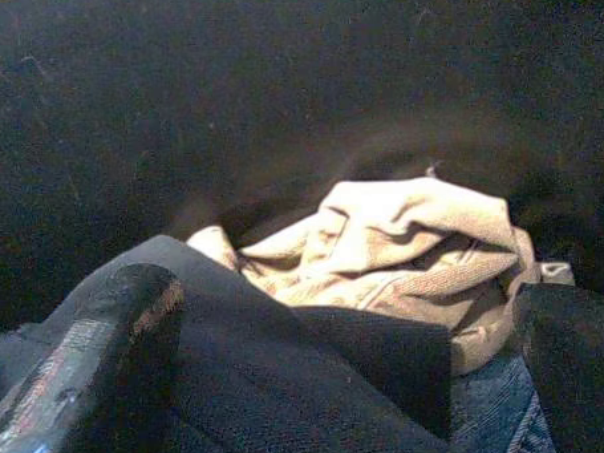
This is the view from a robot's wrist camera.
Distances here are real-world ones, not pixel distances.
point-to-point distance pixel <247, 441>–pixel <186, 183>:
12.5 cm
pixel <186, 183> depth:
19.5 cm
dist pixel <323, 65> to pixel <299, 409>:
10.8 cm
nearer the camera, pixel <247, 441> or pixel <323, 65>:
pixel <247, 441>
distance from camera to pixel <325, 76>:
16.8 cm
